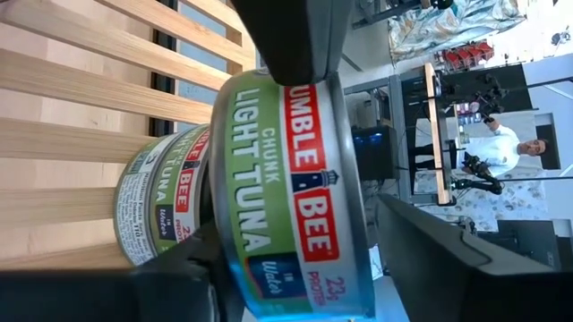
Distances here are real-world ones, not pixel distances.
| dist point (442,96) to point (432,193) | 0.9 meters |
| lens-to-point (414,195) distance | 2.9 meters |
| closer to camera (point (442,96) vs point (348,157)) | point (348,157) |
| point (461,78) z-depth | 3.0 meters |
